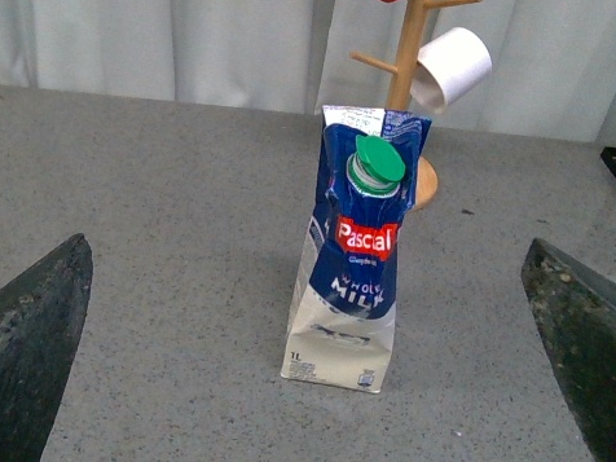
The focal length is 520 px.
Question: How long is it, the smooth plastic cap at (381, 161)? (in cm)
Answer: 3.4 centimeters

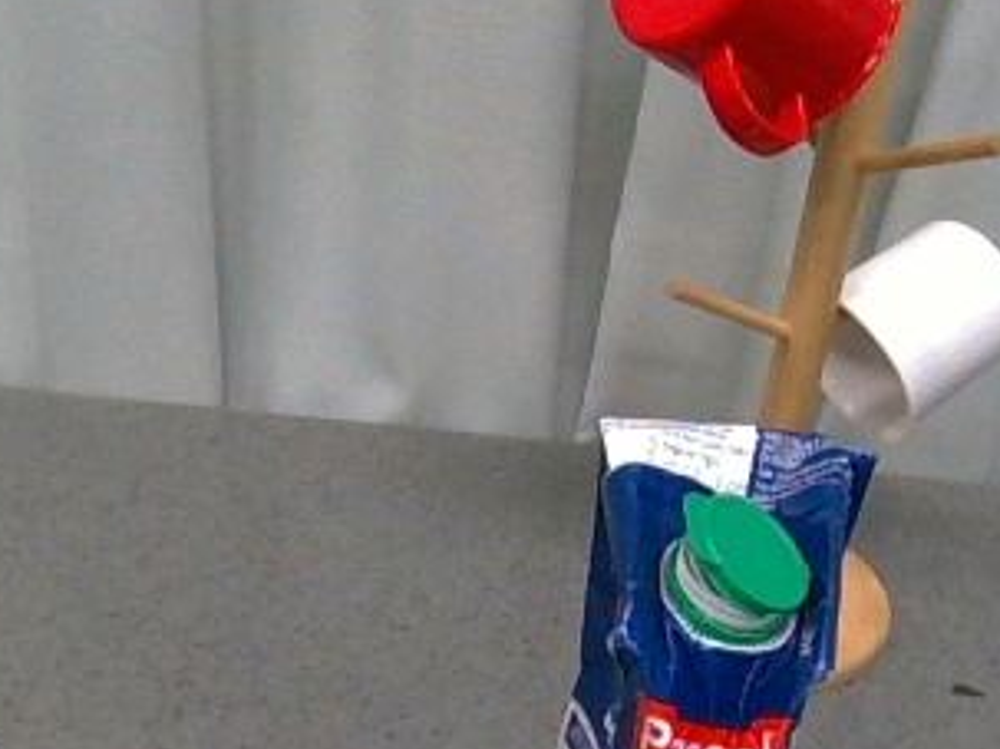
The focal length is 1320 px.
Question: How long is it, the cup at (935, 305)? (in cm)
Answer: 8.7 centimeters

